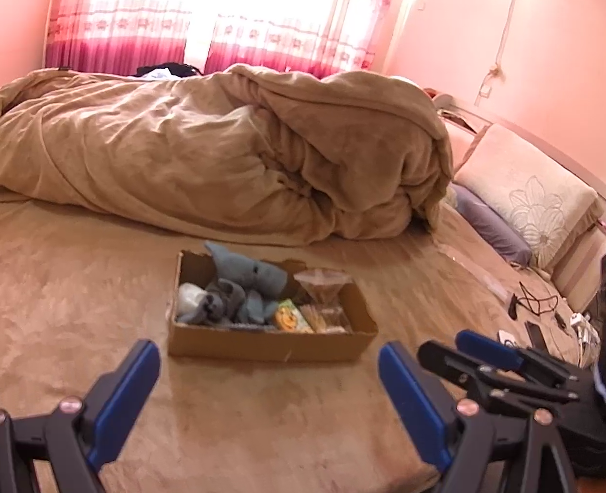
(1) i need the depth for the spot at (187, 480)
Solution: ~0.207 meters
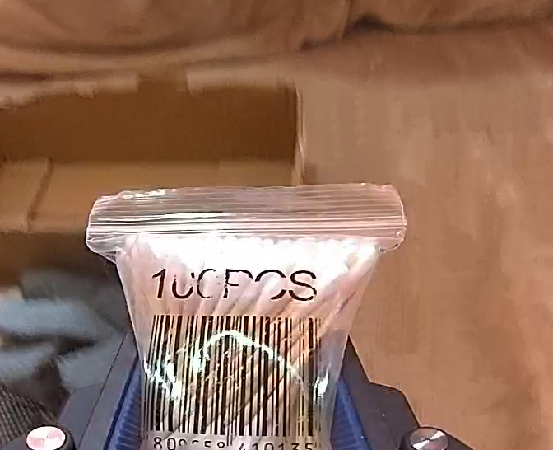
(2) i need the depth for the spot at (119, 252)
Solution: ~0.122 meters
